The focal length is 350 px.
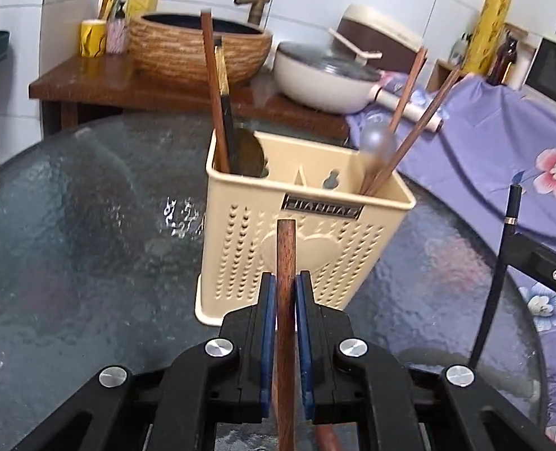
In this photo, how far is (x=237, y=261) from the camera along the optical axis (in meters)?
0.246

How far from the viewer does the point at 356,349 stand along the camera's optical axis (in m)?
0.084

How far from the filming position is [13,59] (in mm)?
593

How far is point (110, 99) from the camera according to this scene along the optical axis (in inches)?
26.11

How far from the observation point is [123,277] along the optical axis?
30.7cm

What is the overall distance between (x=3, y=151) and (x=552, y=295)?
1427mm

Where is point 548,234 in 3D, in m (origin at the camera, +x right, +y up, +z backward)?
(0.607, -0.038, -0.601)

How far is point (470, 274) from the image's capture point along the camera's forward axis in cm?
43.9

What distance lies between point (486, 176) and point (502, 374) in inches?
23.55

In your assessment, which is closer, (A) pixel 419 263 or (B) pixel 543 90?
(A) pixel 419 263

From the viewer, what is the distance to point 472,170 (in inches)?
29.65

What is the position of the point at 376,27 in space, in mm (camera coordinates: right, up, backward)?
(282, 566, -843)

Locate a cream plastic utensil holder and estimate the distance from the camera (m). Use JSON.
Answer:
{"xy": [243, 236], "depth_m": 0.229}

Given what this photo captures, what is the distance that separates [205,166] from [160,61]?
36.8 centimetres

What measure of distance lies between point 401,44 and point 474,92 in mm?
305

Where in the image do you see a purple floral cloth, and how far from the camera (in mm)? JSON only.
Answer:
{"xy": [541, 175], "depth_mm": 676}

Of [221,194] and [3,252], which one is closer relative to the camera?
[221,194]

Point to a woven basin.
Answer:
[199,46]

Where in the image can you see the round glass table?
(64, 265)

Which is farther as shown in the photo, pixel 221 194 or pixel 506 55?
pixel 506 55

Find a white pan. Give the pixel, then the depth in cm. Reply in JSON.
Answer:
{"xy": [322, 79], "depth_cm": 72.9}

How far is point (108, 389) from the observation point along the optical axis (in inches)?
2.78
